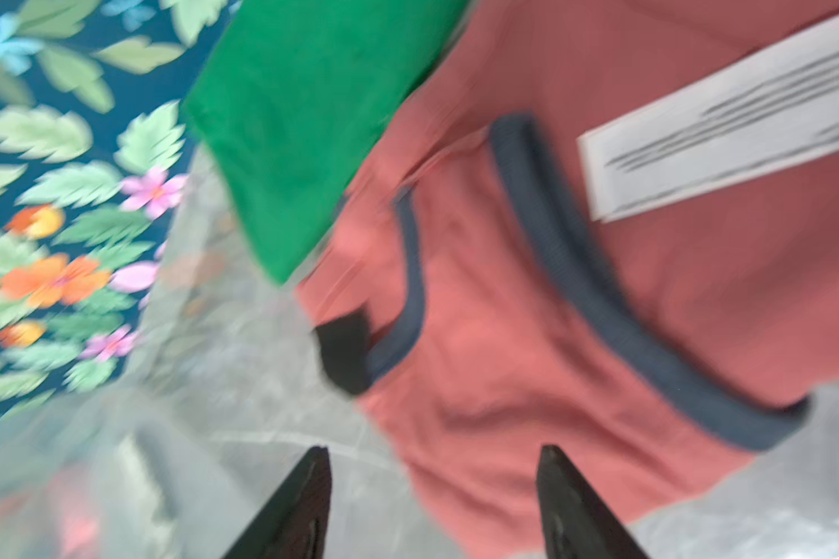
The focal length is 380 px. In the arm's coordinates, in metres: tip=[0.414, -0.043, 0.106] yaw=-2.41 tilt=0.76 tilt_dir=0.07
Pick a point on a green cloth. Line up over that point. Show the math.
Green cloth: at (333, 68)
Where the gripper would land: (528, 384)
Error right in the image ≈ -0.121 m
Error up in the image ≈ 0.148 m
Image right, in the arm's axes = (cos(yaw), sin(yaw)) = (cos(-2.41), sin(-2.41)) = (-0.744, -0.668)
Image up, in the arm's axes = (-sin(yaw), cos(yaw)) = (0.668, -0.744)
Move = error right · image right + error up · image up = -0.121 · (-0.744, -0.668) + 0.148 · (0.668, -0.744) = (0.189, -0.029) m
Goal = tip + move = (0.414, -0.043) + (0.189, -0.029) = (0.603, -0.072) m
Distance to move = √(0.189² + (-0.029)²) = 0.191 m
Lined up before moving (within 0.02 m)? 0.191 ≥ 0.02, so no
